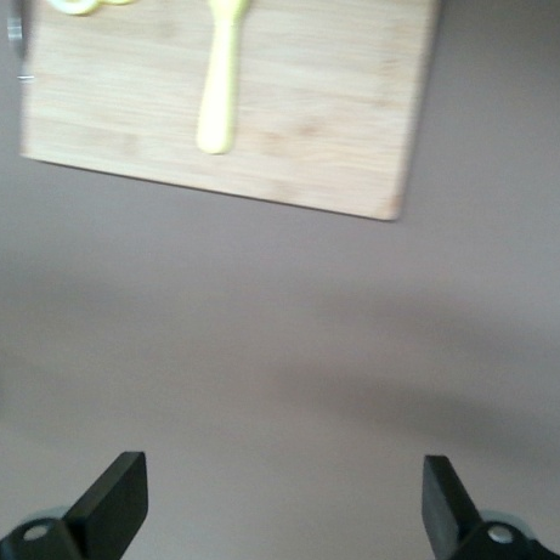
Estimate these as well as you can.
In this wrist-cam shot, is the cutting board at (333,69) right of the fingers?
yes

Which direction, up or down in its own view, must the hand go to point right at the cutting board?
up

What is the distance between the camera and the cutting board in inches? Just the number.
14.9

